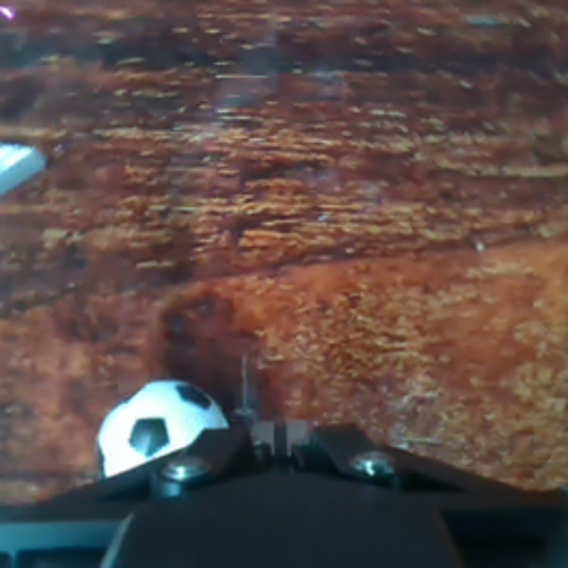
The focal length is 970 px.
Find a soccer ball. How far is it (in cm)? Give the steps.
Pixel: (154, 424)
Endpoints: (98, 448), (207, 395)
Size in the image = √((207 - 98)² + (448 - 395)²) = 121 px
Physical size ≈ 3.1 cm
Depth = focal length × physical size / size in the image = 970 × 3.1 / 121 = 24.9 cm
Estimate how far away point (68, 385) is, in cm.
27.8
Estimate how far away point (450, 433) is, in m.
0.283
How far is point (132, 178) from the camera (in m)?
0.272
